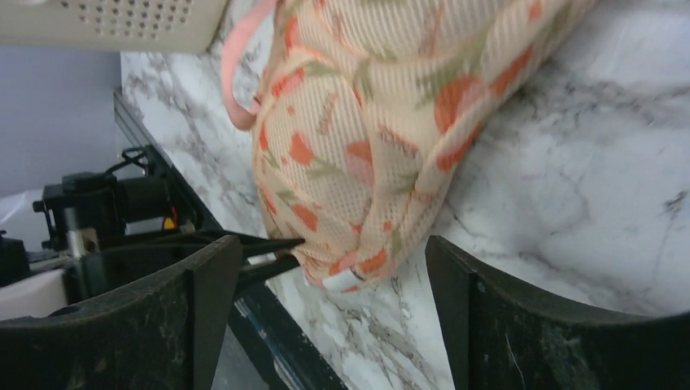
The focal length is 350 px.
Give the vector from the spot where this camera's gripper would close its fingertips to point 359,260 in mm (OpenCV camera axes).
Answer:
(13, 17, 48)

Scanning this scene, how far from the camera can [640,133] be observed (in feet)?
0.428

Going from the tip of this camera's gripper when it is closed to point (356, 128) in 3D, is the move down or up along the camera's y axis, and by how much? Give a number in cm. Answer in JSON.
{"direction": "up", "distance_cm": 5.3}

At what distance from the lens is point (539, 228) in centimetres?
16.2

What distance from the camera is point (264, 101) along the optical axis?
22.5 centimetres

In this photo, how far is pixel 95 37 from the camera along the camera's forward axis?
0.908 feet

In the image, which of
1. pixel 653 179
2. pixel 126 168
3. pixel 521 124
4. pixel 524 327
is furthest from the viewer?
pixel 126 168

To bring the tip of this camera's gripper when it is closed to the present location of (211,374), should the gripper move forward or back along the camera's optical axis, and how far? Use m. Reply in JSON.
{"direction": "back", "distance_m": 0.034}

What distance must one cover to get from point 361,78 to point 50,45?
26.1 cm

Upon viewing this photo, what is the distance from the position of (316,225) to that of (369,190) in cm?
4.6

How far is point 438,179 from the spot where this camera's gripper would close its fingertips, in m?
0.056

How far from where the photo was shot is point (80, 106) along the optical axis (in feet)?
2.074

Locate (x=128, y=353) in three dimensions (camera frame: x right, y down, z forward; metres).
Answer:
(-0.045, 0.032, 0.072)

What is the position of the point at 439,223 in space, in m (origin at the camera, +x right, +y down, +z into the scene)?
(0.052, 0.015, 0.201)

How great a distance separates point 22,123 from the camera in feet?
1.938

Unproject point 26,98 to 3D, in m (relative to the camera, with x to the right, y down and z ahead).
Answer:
(-0.531, -0.164, 0.577)

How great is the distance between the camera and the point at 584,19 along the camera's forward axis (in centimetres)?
13.6

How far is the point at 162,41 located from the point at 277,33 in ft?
0.530

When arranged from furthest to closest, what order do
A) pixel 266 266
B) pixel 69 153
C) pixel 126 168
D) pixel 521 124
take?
pixel 69 153 > pixel 126 168 > pixel 266 266 > pixel 521 124

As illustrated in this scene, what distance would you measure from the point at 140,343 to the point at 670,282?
177mm

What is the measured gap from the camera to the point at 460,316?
104 mm

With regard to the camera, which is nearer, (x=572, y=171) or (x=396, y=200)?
(x=572, y=171)

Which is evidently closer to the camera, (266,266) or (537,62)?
(537,62)

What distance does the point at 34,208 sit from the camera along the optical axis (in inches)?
15.05

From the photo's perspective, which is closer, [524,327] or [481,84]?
[524,327]

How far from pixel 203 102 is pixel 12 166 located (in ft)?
1.598

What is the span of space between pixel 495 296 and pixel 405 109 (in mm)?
99
